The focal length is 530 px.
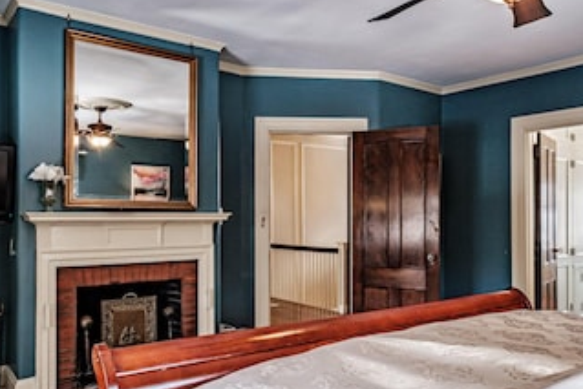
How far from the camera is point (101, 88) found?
3622mm

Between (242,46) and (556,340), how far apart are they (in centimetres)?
316

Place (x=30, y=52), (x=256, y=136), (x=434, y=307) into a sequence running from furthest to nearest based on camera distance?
(x=256, y=136)
(x=30, y=52)
(x=434, y=307)

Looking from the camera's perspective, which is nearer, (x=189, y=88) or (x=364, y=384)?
(x=364, y=384)

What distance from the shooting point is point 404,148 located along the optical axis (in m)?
4.52

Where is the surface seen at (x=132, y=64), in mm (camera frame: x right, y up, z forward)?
(-1112, 907, 3759)

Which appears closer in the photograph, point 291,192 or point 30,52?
point 30,52

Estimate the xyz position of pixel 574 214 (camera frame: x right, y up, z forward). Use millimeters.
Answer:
(3183, -229, 5921)

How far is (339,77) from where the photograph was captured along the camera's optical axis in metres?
4.86

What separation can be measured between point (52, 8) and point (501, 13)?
288cm

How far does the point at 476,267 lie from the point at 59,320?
371 centimetres

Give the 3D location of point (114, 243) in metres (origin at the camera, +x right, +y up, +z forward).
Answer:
(-1.18, -0.33, 3.54)

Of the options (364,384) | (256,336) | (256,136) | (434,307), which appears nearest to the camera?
(364,384)

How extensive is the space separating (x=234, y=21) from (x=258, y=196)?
5.12 ft

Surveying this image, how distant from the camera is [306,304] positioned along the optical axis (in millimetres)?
7027

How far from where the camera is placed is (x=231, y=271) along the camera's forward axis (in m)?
4.53

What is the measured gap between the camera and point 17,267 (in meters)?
3.33

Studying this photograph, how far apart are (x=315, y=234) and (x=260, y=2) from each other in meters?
4.30

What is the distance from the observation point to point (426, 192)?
4.43m

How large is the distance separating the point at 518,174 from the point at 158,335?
3408mm

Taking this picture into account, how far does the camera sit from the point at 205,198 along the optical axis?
158 inches

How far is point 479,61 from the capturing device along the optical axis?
4.54 m

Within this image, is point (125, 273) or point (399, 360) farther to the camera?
point (125, 273)
